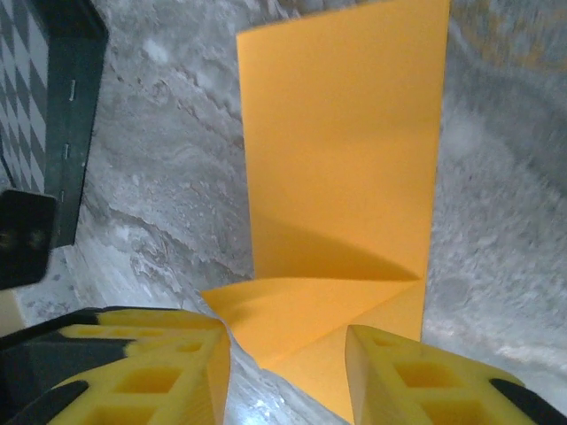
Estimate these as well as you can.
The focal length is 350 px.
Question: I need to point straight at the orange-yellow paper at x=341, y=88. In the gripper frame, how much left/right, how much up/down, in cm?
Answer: right by 2 cm, up by 6 cm

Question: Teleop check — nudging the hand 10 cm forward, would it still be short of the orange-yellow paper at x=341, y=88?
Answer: no

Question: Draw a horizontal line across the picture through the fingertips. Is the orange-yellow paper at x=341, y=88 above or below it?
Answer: above

